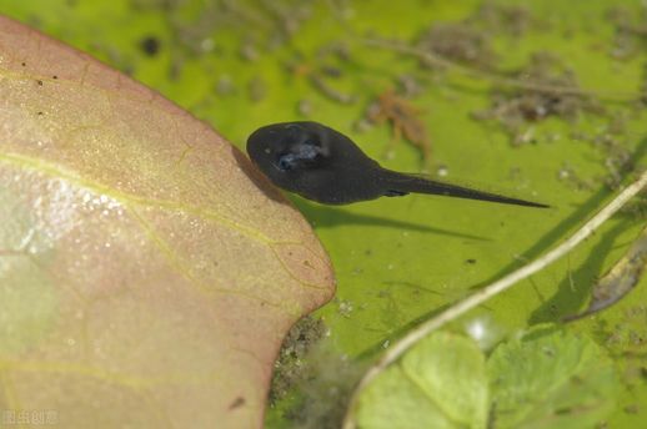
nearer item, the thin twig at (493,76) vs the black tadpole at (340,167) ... the black tadpole
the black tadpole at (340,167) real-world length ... 2.4 centimetres
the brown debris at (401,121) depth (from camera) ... 10.4 centimetres
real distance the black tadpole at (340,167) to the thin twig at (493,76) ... 2.7 centimetres
